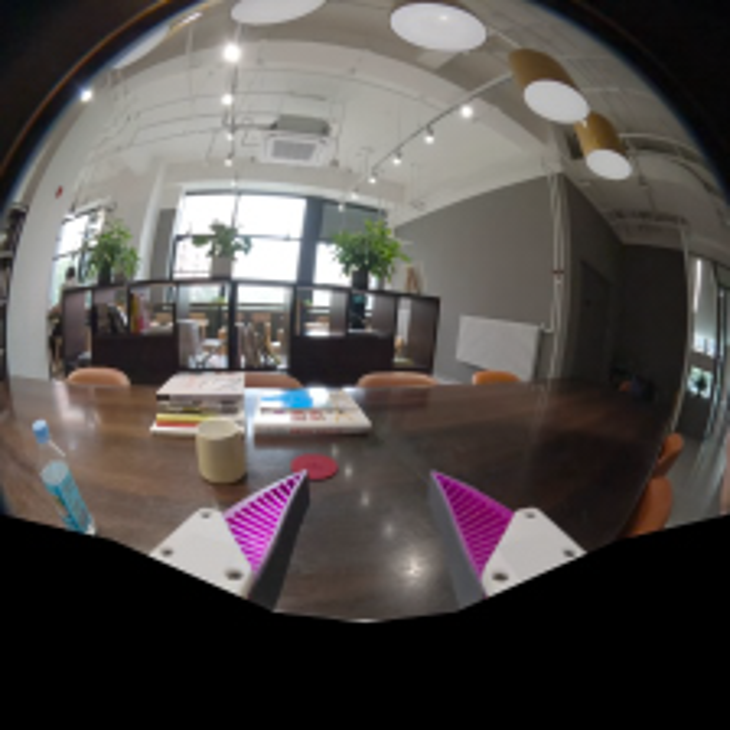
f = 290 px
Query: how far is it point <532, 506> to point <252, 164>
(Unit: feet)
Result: Estimated: 22ft.
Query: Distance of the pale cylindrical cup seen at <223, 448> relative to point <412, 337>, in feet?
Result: Estimated: 7ft.
